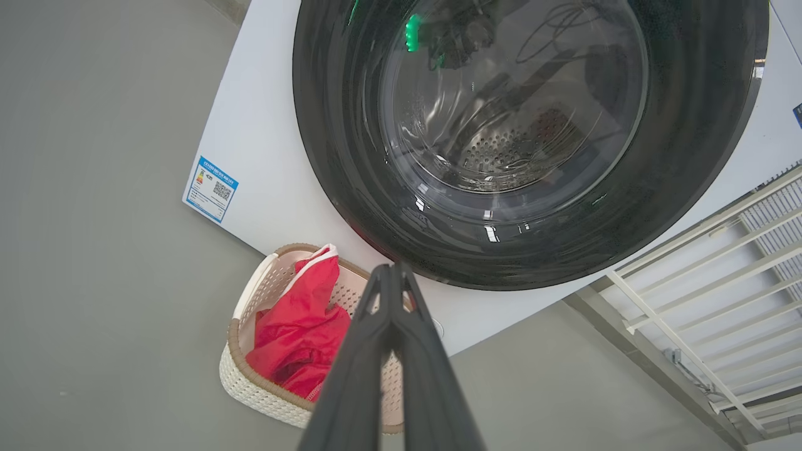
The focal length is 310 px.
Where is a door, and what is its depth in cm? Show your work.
Position in the image: (338, 124)
Edges: (304, 145), (735, 145)
Span in the image = 735 - 304 = 431 px
True span ~ 44.6 cm
Distance from the camera = focal length * true span / span in the image = 310 * 44.6 / 431 = 32.1 cm
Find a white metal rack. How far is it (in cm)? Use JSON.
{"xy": [739, 250], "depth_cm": 102.5}
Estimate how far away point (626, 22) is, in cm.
27.0
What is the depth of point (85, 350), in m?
0.320
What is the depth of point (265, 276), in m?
0.399
